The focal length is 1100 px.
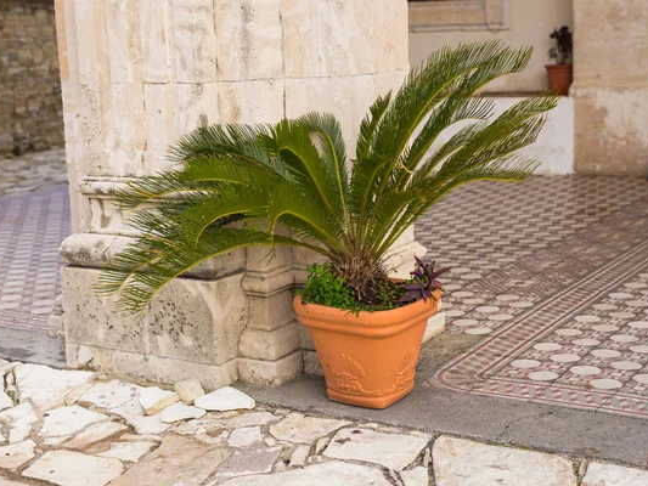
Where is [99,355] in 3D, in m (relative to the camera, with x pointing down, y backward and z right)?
(0.55, -5.40, -1.10)

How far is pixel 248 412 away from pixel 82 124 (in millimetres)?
1691

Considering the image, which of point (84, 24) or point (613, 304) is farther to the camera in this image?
point (613, 304)

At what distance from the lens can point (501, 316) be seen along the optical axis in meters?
6.13

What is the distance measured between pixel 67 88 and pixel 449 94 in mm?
1986

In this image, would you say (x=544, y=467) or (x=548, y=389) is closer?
(x=544, y=467)

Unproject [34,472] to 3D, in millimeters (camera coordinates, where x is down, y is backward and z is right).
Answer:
(901, -4330, -1137)

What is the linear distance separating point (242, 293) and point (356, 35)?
133 cm

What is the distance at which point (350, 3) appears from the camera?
5152 mm

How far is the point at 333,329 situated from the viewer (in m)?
4.69

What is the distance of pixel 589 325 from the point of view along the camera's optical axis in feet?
19.4

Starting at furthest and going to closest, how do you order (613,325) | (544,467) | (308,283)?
(613,325) → (308,283) → (544,467)

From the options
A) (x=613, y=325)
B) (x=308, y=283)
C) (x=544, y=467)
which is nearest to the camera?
(x=544, y=467)

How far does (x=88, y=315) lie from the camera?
5389 mm

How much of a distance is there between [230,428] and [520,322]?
2032 mm

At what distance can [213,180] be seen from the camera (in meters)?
4.58

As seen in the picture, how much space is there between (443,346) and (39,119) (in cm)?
1222

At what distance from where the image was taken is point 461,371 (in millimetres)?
5184

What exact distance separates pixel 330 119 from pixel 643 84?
21.6 ft

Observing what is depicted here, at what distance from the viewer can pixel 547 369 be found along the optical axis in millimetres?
5151

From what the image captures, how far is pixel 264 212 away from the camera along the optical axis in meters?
4.47

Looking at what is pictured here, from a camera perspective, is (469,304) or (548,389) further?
(469,304)

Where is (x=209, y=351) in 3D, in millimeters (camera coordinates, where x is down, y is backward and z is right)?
(498, -5038, -523)
